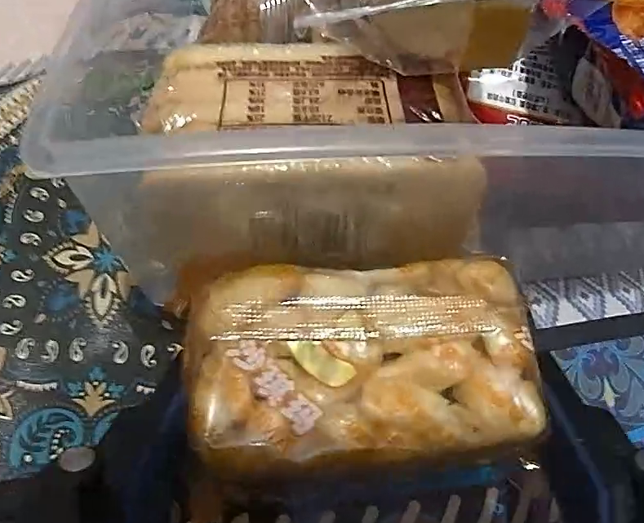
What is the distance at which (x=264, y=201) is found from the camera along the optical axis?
9.6 centimetres

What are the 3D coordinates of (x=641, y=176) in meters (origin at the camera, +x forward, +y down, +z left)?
(0.091, -0.018, -0.069)

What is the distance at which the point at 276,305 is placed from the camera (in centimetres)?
10.2

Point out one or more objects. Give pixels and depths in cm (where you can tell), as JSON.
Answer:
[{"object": "golden puffed-snack pack", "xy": [367, 371], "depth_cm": 9.5}, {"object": "clear plastic box", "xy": [449, 159]}, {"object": "clear plastic bin", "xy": [286, 159]}]

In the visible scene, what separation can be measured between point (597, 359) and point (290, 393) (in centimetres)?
9.3

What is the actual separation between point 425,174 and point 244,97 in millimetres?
41

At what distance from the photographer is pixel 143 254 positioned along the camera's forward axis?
4.34 inches

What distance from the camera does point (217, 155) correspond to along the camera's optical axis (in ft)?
0.25

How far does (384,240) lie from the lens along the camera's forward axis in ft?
0.36

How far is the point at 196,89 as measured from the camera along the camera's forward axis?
100 mm

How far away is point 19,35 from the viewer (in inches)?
7.73

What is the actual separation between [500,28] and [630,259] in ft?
0.30

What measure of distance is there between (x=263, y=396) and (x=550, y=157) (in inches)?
2.76

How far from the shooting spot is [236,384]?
0.09m

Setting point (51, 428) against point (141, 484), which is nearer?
point (141, 484)

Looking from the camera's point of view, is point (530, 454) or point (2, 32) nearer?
point (530, 454)

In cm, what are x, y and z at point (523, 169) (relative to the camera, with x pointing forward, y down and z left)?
(8.9, -1.7, -3.8)
